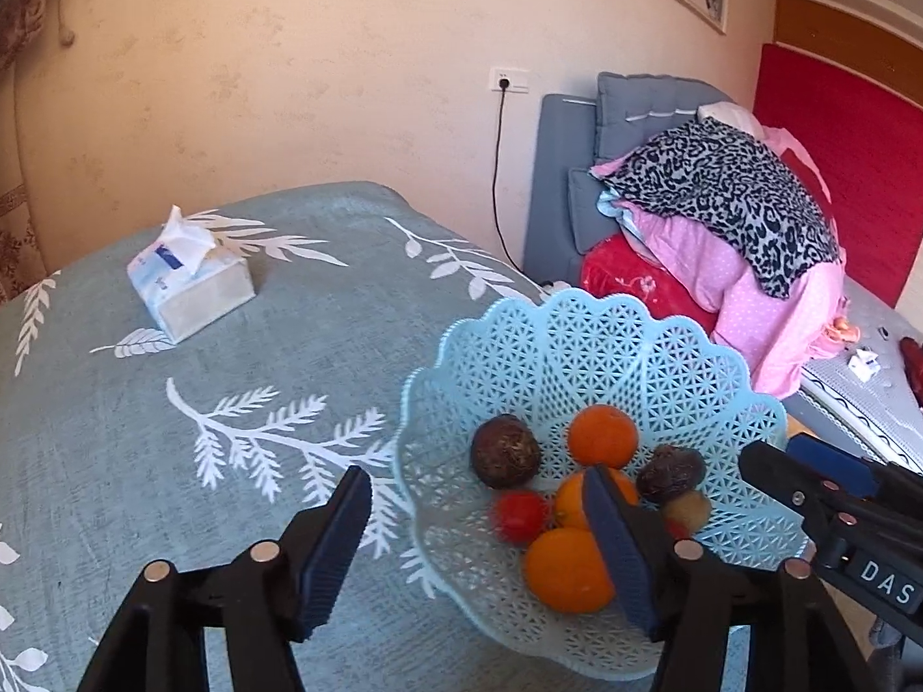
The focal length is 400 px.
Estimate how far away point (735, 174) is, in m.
1.01
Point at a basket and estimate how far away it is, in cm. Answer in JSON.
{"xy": [569, 353], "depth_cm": 25.3}
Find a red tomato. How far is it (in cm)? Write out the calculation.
Pixel: (518, 512)
Edges: (491, 517), (548, 517)
Size in the image = 548 - 491 = 57 px
Actual size ≈ 2.7 cm
Depth = focal length × actual size / size in the image = 400 × 2.7 / 57 = 18.9 cm
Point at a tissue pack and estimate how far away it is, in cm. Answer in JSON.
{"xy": [189, 279], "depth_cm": 25.4}
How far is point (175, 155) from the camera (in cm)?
69.6
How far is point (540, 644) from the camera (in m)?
0.12
